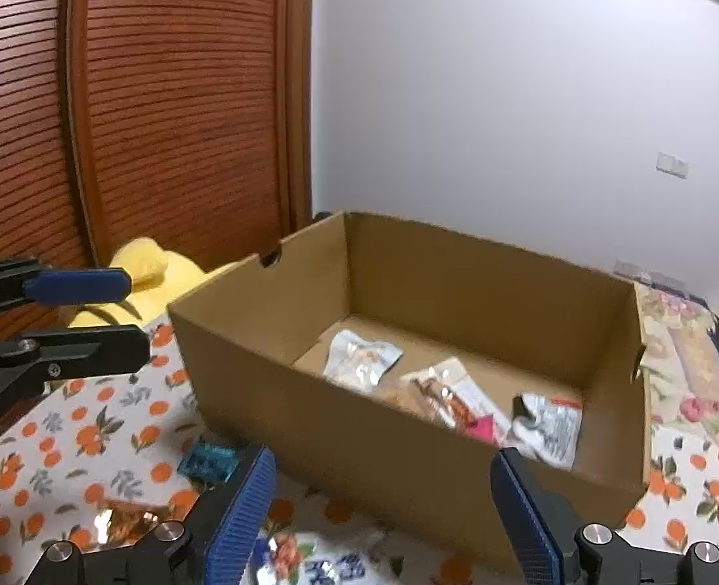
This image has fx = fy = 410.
Estimate depth: the spot at column 675, row 304.
Answer:
about 105.7cm
Could you estimate how far the spot at column 58, row 415 is from the camera?
Answer:
about 31.8cm
Quick one: depth of the spot at column 366, row 206?
Answer:
about 235.4cm
The spot at column 335, row 418 — depth?
Answer:
about 20.5cm
Range to the spot at column 388, row 461?
Answer:
about 20.0cm
How much is the distance from the spot at column 53, row 467 to the spot at column 58, row 415?
Answer:
about 7.2cm
How far does the spot at column 348, row 256 lie from the point of view of this shot?
Answer:
about 44.9cm
